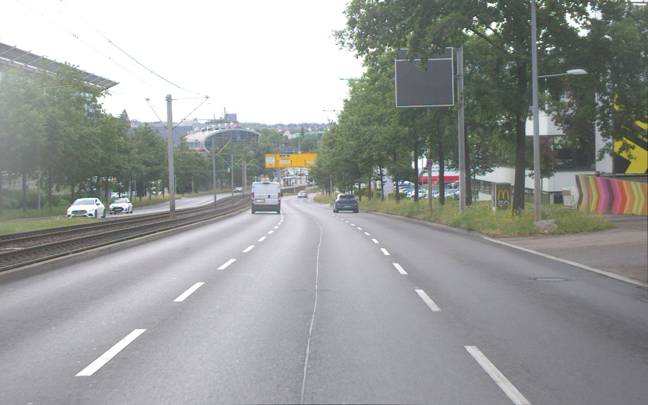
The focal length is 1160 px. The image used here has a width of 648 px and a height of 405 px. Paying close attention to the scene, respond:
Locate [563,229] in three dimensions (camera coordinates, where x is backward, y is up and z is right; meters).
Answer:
(-32.66, -0.87, 6.84)

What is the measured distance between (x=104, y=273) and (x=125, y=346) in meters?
9.00

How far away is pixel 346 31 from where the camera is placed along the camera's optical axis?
124 ft

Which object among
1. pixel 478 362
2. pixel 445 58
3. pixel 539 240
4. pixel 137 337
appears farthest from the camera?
pixel 445 58

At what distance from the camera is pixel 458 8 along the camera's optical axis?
125ft

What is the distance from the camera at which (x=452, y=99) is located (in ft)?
157

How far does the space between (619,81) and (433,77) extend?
974 cm

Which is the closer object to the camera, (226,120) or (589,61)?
(589,61)

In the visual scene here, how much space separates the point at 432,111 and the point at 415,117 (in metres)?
2.93

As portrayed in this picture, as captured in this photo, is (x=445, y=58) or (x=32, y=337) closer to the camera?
(x=32, y=337)

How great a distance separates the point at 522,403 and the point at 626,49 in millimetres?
28380

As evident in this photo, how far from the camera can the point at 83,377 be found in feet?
29.7

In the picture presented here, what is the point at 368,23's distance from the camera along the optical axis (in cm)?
3850

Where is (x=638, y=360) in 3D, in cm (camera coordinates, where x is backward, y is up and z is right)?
(-1016, -142, 278)

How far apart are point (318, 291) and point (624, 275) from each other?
224 inches

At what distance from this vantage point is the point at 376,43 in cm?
3920

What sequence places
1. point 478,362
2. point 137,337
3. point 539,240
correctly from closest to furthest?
point 478,362
point 137,337
point 539,240

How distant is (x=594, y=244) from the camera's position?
27586 mm

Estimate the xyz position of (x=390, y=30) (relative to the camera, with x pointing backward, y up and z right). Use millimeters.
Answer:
(-37293, 5369, 2228)

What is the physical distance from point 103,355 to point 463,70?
3880 centimetres

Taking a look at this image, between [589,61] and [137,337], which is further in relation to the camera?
[589,61]

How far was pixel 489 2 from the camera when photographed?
117 feet

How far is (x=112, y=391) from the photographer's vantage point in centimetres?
861
